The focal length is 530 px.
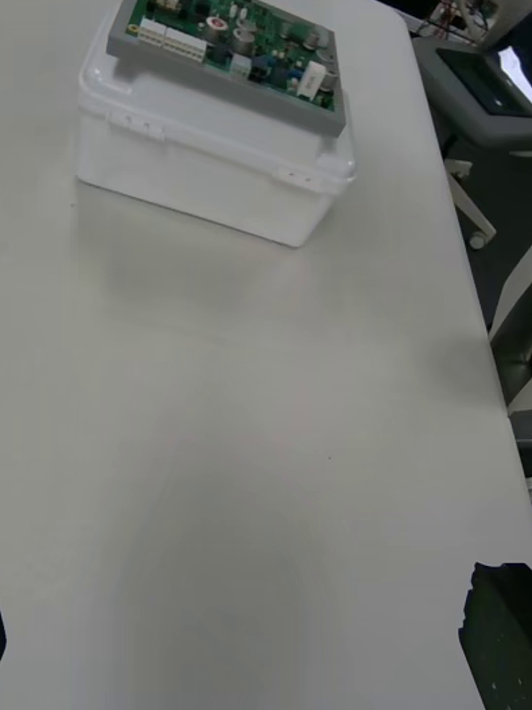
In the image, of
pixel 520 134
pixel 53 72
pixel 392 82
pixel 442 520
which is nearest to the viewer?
pixel 442 520

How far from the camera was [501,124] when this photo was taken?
155.9 cm

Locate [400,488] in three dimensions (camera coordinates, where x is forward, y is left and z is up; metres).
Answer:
(0.449, -0.113, -0.112)

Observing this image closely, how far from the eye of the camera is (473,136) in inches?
60.87

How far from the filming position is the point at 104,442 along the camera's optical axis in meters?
0.372

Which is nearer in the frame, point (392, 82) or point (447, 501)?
point (447, 501)

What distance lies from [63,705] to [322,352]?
329 mm

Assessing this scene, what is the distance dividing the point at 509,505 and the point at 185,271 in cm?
36.5

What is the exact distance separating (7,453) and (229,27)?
38.9 cm

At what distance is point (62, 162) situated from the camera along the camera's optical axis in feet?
1.626

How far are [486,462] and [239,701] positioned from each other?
1.013ft

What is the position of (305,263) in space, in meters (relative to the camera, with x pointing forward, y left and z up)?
(0.551, -0.040, 0.096)

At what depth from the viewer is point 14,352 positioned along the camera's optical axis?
0.379 m

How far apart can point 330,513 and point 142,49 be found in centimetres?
37.9

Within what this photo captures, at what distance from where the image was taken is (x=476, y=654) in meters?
0.101

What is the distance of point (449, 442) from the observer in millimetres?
498

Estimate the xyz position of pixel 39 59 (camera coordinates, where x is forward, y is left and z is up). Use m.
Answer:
(0.562, 0.249, 0.326)

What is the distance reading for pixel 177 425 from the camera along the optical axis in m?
0.400

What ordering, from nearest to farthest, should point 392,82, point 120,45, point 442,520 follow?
point 120,45 → point 442,520 → point 392,82

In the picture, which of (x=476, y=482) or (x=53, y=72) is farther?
(x=53, y=72)

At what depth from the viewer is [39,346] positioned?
390 mm

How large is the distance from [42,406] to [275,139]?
11.08 inches

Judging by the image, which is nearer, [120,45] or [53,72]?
[120,45]
